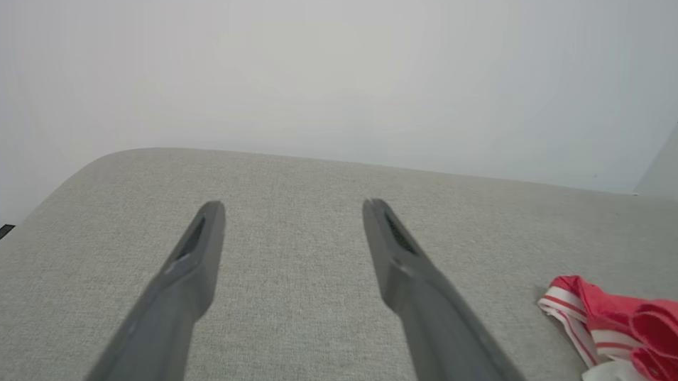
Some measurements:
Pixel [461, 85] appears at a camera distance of 0.63 m.
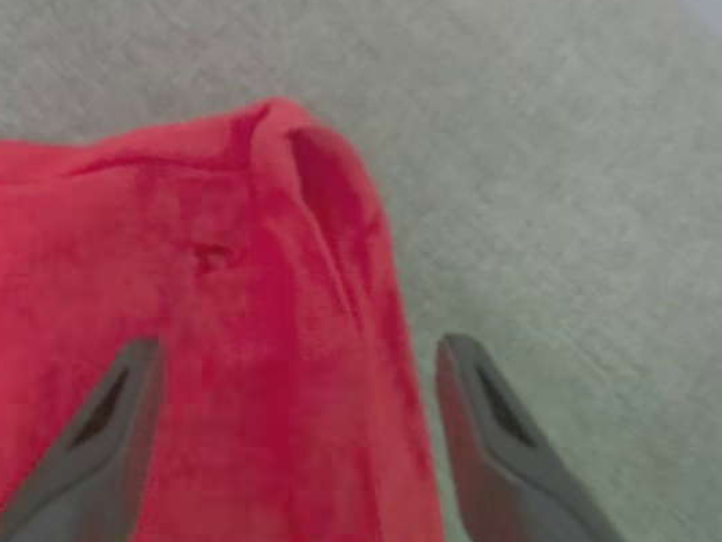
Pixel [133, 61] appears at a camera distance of 0.14 m.
